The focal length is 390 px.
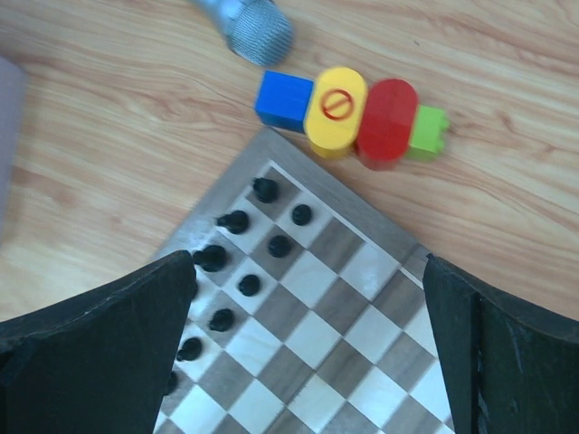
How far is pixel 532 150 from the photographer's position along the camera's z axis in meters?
0.286

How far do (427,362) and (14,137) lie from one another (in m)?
0.378

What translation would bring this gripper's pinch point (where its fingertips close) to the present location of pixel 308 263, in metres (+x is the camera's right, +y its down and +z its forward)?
(0.007, 0.016, 0.128)

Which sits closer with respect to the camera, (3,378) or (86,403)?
(3,378)

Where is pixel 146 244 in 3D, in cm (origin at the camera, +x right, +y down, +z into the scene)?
(-11.5, 2.2, 32.4)

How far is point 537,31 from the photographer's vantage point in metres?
0.295

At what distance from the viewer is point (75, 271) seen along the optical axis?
33.0cm

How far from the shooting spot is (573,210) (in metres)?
0.278

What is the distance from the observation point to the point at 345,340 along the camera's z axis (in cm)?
26.8

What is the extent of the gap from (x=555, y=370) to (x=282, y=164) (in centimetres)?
24.2

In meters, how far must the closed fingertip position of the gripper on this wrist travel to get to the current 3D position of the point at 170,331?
0.053

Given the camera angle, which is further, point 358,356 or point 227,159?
point 227,159

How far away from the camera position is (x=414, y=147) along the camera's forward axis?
27.2cm

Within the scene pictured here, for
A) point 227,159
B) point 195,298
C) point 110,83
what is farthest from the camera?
point 110,83

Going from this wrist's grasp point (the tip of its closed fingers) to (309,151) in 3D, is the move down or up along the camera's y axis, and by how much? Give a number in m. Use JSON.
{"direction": "up", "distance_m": 0.070}

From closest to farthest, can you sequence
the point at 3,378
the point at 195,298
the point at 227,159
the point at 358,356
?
the point at 3,378 → the point at 358,356 → the point at 195,298 → the point at 227,159

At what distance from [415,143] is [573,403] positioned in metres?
0.232

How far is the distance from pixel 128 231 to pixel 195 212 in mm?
70

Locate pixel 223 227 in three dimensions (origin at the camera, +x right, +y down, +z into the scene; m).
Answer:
(-0.047, 0.008, 0.289)

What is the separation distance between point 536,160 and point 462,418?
25.3cm

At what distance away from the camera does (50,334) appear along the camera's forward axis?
0.077 m

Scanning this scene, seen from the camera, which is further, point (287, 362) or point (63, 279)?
point (63, 279)

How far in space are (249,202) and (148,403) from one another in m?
0.185

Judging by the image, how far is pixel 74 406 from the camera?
0.083 metres

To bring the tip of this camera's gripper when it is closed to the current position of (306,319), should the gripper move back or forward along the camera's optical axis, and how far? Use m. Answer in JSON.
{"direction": "forward", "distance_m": 0.124}

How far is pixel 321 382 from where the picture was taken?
10.53 inches

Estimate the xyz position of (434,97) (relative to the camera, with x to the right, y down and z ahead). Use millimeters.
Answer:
(117, -96, 302)
